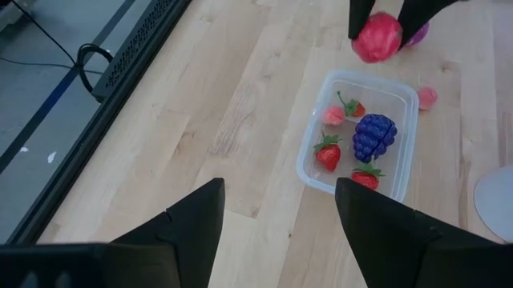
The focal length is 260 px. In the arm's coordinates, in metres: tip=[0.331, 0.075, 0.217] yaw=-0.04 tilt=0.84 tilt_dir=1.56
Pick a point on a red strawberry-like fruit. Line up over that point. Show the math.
Red strawberry-like fruit: pixel (329, 152)
Spot straight below the gripper: (274, 251)
Offset right in the image: about 0.072 m
Offset up in the image: about 0.113 m
Image right, in the arm's axes = (cos(yaw), sin(yaw)) = (cos(-0.04), sin(-0.04)) = (0.999, -0.040)
Image up, in the arm's axes = (-sin(yaw), cos(yaw)) = (0.040, 0.999)
Move = offset right * image right + offset up * image up = 0.072 * (0.999, -0.040) + 0.113 * (0.040, 0.999) = (0.076, 0.110) m
Target = tip + move = (0.331, 0.075) + (0.076, 0.110) = (0.407, 0.185) m
Distance to move = sqrt(0.076^2 + 0.110^2) = 0.134 m
Lined up already (within 0.02 m)? 0.134 >= 0.02, so no
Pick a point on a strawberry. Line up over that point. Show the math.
Strawberry: pixel (365, 175)
Spot straight below the gripper: (274, 251)
Offset right in the image: about 0.112 m
Offset up in the image: about 0.082 m
Image right, in the arm's axes = (cos(yaw), sin(yaw)) = (cos(-0.04), sin(-0.04)) = (0.999, -0.040)
Image up, in the arm's axes = (-sin(yaw), cos(yaw)) = (0.040, 0.999)
Move = offset right * image right + offset up * image up = 0.112 * (0.999, -0.040) + 0.082 * (0.040, 0.999) = (0.115, 0.077) m
Target = tip + move = (0.331, 0.075) + (0.115, 0.077) = (0.446, 0.152) m
Distance to move = sqrt(0.115^2 + 0.077^2) = 0.138 m
Lined up already (within 0.02 m)? 0.138 >= 0.02, so no
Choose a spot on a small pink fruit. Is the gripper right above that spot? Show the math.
Small pink fruit: pixel (428, 95)
Spot straight below the gripper: (274, 251)
Offset right in the image: about 0.222 m
Offset up in the image: about 0.199 m
Image right, in the arm's axes = (cos(yaw), sin(yaw)) = (cos(-0.04), sin(-0.04)) = (0.999, -0.040)
Image up, in the arm's axes = (-sin(yaw), cos(yaw)) = (0.040, 0.999)
Move = offset right * image right + offset up * image up = 0.222 * (0.999, -0.040) + 0.199 * (0.040, 0.999) = (0.230, 0.190) m
Target = tip + move = (0.331, 0.075) + (0.230, 0.190) = (0.561, 0.265) m
Distance to move = sqrt(0.230^2 + 0.190^2) = 0.298 m
Lined up (within 0.02 m)? 0.298 >= 0.02, so no
